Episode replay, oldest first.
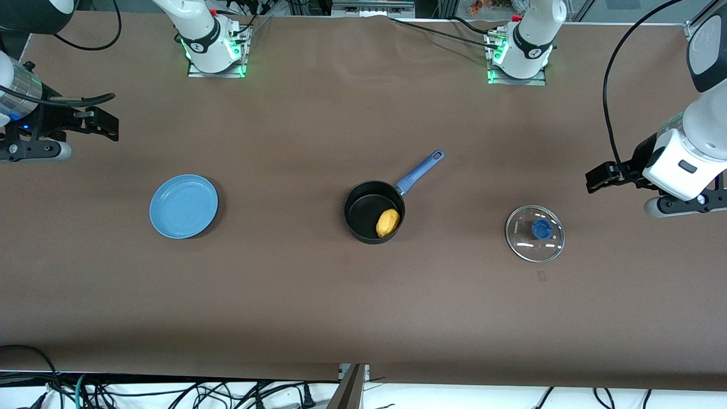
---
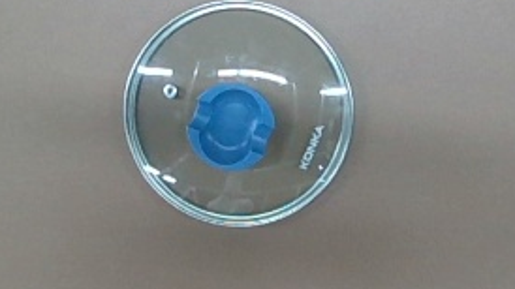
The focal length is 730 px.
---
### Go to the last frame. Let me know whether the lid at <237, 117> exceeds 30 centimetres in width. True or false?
false

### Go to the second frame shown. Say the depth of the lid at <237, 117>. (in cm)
50.0 centimetres

